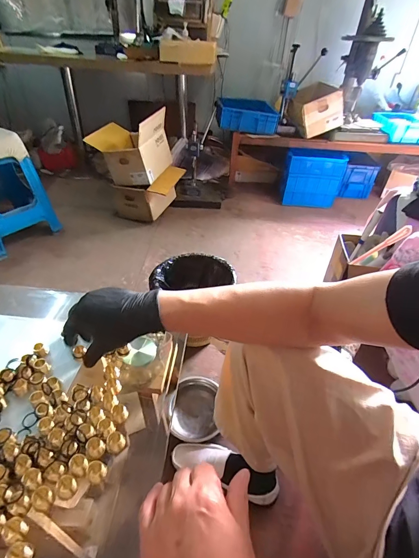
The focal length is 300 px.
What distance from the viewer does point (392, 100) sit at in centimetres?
228.0

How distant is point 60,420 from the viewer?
0.369m

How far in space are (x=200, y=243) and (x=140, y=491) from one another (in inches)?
44.35

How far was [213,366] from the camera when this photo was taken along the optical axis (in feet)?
3.351

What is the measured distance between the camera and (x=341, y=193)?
6.935 ft

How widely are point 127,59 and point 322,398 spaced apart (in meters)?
1.977

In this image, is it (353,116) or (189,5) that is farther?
(353,116)

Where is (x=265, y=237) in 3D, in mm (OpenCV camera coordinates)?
(312, -234, 1709)

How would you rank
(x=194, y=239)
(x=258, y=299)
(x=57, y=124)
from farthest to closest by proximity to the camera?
(x=57, y=124), (x=194, y=239), (x=258, y=299)

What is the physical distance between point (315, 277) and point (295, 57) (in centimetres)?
126.6

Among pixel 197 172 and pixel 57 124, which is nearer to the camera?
pixel 197 172

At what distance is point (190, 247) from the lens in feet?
5.244

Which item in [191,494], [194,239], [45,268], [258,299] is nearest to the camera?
[191,494]

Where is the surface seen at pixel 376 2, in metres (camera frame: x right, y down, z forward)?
(0.981, -1.629, 1.793)

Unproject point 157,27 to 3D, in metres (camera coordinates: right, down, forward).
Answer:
(-0.307, -1.477, 1.789)

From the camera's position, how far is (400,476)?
390 mm

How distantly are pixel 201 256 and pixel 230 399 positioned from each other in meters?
0.595

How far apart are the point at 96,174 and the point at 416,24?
2363mm

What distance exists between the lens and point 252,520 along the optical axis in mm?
692

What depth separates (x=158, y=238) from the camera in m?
1.657

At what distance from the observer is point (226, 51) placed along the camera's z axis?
1899mm

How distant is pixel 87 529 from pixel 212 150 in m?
2.259
